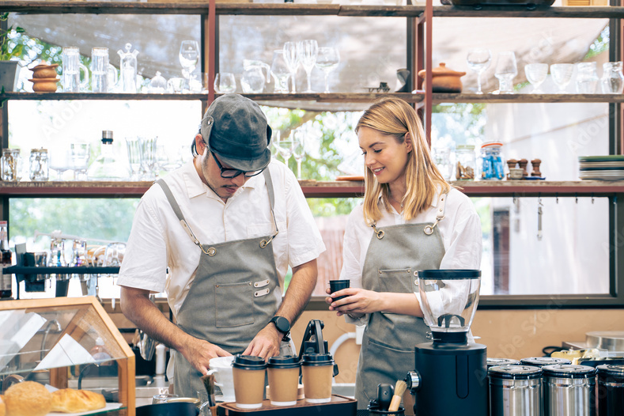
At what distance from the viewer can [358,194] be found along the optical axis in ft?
10.6

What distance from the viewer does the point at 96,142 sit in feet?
11.1

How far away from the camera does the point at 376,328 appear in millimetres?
2121

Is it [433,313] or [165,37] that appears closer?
[433,313]

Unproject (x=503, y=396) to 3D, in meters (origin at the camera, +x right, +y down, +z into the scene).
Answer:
(0.42, 0.42, 1.50)

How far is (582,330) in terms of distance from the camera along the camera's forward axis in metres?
3.45

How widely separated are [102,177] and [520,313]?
216cm

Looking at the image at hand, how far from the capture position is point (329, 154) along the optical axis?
3.51 meters

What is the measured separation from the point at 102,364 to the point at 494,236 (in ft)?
9.02

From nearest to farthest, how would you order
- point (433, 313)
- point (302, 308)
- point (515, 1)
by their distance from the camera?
point (433, 313) < point (302, 308) < point (515, 1)

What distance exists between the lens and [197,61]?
3185mm

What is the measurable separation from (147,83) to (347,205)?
1222 mm

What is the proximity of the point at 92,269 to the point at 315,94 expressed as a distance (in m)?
1.25

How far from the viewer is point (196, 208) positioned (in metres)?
2.01

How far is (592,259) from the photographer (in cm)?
366

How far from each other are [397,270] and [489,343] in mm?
1515

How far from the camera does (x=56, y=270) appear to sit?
2785mm

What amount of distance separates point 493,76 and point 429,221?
5.83 ft

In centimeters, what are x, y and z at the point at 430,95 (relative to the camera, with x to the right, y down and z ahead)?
(55, -52, 317)

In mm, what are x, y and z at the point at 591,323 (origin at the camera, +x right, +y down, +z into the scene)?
(1425, 591, 3467)

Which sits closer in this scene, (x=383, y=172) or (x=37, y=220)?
(x=383, y=172)

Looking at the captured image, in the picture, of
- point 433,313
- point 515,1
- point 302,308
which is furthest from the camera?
point 515,1

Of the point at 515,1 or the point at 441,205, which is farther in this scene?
the point at 515,1
